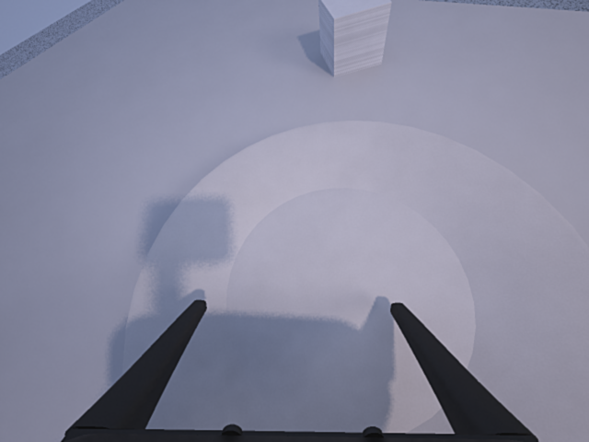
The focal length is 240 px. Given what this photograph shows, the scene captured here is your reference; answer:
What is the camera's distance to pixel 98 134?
0.27 m

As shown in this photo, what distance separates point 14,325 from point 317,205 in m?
0.24

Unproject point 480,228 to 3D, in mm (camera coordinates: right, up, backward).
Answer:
(114, -5, -145)

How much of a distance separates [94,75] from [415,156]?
0.43 m

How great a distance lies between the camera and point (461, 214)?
15.2 cm

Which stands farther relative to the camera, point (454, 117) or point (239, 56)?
point (239, 56)

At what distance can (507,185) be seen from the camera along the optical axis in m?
0.15

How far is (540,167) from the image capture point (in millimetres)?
169

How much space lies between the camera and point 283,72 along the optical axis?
270 mm

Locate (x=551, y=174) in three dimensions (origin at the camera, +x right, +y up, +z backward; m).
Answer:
(0.179, 0.032, -0.165)

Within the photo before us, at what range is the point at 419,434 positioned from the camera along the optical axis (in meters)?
0.06

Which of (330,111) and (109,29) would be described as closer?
(330,111)

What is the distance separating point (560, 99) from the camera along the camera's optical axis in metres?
0.19

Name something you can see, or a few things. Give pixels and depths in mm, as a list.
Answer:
- plate (334, 273): 152 mm
- block (352, 33): 220 mm

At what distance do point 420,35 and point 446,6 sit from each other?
0.07 meters

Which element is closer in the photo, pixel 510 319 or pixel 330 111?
pixel 510 319

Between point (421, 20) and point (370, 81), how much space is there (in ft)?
0.41

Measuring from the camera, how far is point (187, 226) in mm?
170
